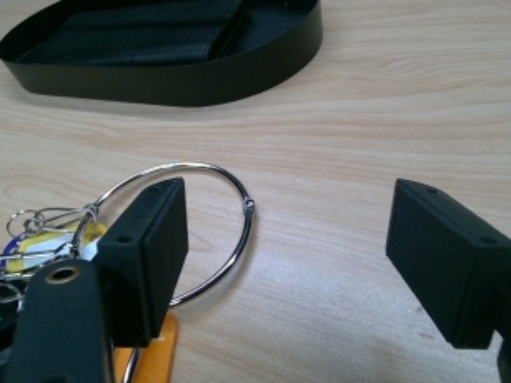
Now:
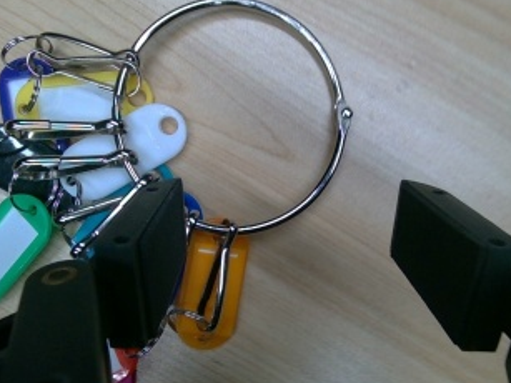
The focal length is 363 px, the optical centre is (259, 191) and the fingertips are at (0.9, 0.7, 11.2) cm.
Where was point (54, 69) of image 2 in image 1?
[41, 228]
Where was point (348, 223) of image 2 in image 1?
[271, 289]
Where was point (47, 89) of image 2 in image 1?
[34, 243]
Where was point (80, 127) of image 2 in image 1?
[44, 253]
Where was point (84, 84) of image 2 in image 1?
[61, 235]
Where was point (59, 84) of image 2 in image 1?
[43, 238]
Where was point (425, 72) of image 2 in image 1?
[312, 168]
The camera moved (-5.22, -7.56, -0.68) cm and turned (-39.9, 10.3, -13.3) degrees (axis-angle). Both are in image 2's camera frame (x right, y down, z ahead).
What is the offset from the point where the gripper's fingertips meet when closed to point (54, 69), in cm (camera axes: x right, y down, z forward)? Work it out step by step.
Same point in image 1: (41, 228)
Lens distortion: small
With the camera's turn undone = (41, 228) rotated by (39.9, -10.3, 13.3) degrees = (-114, -169)
Disparity in y = -169 - 69 = -238 px
Pixels from centre = -169 - 191 = -360 px
Depth = (focal length * move down - pixels from centre * move ahead) / disparity = (363 * (-7.56) - (-360) * (-0.68)) / (-238) = (-2744.28 - 244.8) / (-238) = -2989.08 / (-238) = 12.6 cm
Right of the camera = (x - centre x) * depth / focal length = (54 - 259) * 12.6 / 363 = -7.1 cm
Down from the camera = (y - centre y) * depth / focal length = (69 - 191) * 12.6 / 363 = -4.2 cm
Offset = (right, down, depth) - fingertips = (-7.1, -4.2, 12.6) - (0.9, 0.7, 11.2) = (-8.0, -4.9, 1.4) cm
Is that point where the fingertips would close? no
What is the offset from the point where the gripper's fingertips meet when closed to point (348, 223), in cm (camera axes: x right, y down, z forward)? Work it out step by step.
Same point in image 1: (271, 289)
Lens distortion: small
With the camera's turn undone = (271, 289) rotated by (39.9, -10.3, 13.3) degrees = (209, 16)
Disparity in y = 16 - 223 = -207 px
Pixels from centre = 16 - 191 = -175 px
Depth = (focal length * move down - pixels from centre * move ahead) / disparity = (363 * (-7.56) - (-175) * (-0.68)) / (-207) = (-2744.28 - 119) / (-207) = -2863.28 / (-207) = 13.8 cm
Right of the camera = (x - centre x) * depth / focal length = (348 - 259) * 13.8 / 363 = 3.4 cm
Down from the camera = (y - centre y) * depth / focal length = (223 - 191) * 13.8 / 363 = 1.2 cm
Offset = (right, down, depth) - fingertips = (3.4, 1.2, 13.8) - (0.9, 0.7, 11.2) = (2.5, 0.5, 2.6) cm
Is that point where the fingertips would close? no
